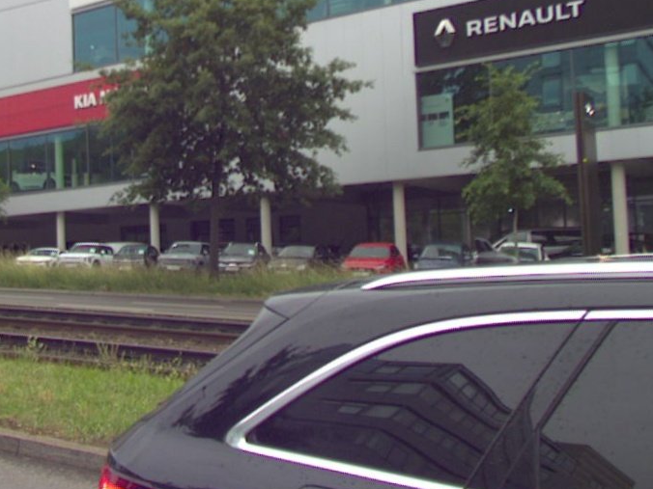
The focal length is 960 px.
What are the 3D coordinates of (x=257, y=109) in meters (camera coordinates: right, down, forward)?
(-2.07, -3.89, 28.56)

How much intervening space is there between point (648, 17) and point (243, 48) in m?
14.4

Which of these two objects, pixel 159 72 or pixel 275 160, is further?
pixel 159 72

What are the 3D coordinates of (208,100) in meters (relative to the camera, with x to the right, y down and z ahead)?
(-3.43, -4.04, 27.64)

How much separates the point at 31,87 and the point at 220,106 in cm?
2313

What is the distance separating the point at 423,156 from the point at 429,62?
11.3ft

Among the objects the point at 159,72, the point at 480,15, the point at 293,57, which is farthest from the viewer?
the point at 480,15

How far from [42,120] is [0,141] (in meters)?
3.25

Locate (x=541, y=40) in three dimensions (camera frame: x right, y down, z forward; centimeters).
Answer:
(725, -696, 3545)

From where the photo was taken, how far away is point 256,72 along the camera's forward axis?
27751 millimetres

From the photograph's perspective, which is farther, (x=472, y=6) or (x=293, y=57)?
(x=472, y=6)

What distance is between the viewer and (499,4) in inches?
1418

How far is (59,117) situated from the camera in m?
46.0

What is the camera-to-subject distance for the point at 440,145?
1774 inches

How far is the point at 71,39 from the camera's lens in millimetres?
46097

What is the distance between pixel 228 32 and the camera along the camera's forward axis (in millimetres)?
30592

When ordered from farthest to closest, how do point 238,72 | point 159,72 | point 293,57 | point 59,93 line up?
point 59,93
point 159,72
point 293,57
point 238,72

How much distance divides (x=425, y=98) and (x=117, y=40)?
60.5ft

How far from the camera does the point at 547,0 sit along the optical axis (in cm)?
3519

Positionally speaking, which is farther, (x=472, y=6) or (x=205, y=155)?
(x=472, y=6)

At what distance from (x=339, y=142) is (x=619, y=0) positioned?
406 inches

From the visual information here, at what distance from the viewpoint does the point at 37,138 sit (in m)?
47.0

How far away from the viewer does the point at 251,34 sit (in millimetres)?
29479
